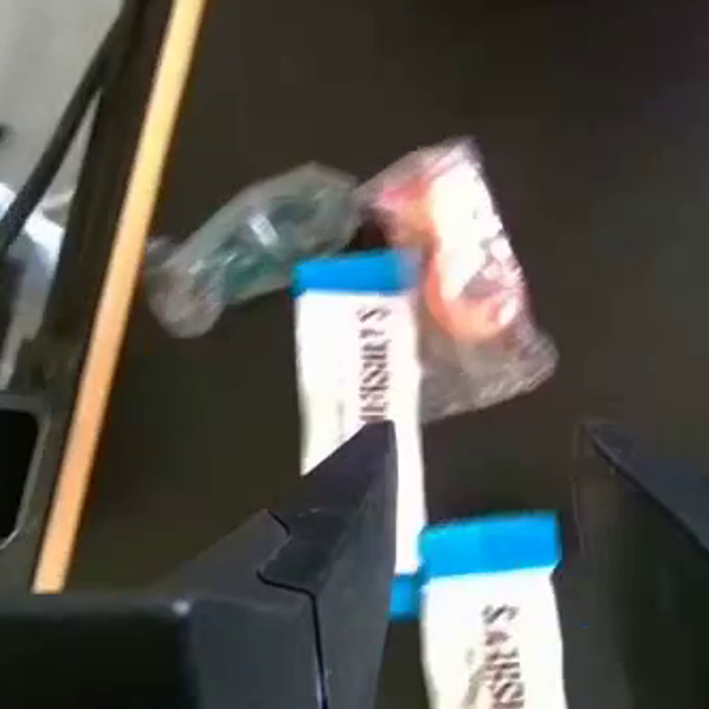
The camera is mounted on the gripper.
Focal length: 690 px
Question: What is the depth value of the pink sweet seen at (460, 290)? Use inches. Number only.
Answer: 6.9

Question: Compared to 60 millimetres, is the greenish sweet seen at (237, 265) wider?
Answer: nope

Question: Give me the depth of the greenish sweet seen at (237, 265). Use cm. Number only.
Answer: 19.0

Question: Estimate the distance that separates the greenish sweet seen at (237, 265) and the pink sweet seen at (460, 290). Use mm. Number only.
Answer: 63

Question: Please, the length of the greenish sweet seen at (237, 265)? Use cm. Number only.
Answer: 6.8

